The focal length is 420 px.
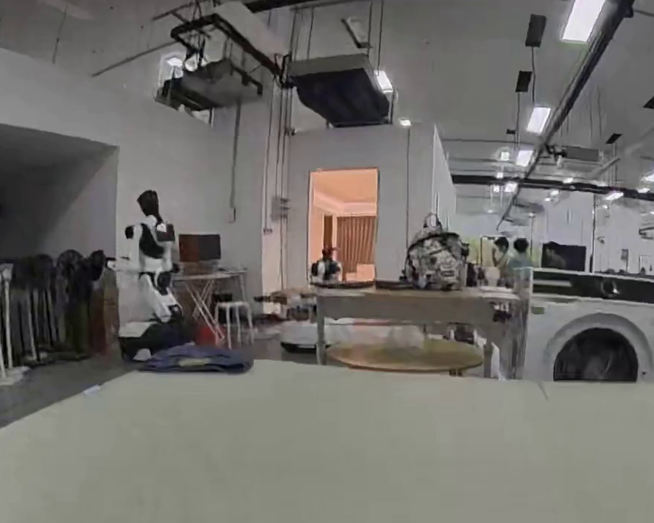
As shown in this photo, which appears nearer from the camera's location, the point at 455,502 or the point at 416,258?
the point at 455,502

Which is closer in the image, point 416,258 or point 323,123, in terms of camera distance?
point 416,258

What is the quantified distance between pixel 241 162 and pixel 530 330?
18.956ft

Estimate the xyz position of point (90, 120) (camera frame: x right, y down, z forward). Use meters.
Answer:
(-2.699, -1.720, 4.291)

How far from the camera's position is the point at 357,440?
58.8 centimetres

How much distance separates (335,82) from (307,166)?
175.8 cm

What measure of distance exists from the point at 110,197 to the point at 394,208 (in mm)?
3999

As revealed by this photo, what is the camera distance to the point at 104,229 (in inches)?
186.54

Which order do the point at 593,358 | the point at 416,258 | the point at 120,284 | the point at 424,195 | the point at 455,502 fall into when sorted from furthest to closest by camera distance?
the point at 424,195
the point at 120,284
the point at 416,258
the point at 593,358
the point at 455,502

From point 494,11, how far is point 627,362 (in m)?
6.819

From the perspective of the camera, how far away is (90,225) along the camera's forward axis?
15.832ft

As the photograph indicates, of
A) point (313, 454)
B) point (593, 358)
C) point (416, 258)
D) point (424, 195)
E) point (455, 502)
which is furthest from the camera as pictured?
point (424, 195)

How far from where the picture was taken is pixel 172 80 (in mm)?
5601

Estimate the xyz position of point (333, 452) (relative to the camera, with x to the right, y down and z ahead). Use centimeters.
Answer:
(0.2, 26.6, 54.8)

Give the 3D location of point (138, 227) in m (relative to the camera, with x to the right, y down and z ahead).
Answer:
(-1.664, -0.364, 3.579)

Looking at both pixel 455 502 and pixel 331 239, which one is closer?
pixel 455 502

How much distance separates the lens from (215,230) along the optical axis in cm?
637.7

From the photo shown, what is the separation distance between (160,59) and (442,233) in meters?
5.835

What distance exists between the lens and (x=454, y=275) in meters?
1.639

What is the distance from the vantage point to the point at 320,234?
23.541ft

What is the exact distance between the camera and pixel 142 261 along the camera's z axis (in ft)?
12.023

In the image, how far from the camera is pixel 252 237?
634.6cm

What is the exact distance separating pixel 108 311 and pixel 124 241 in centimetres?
111.6
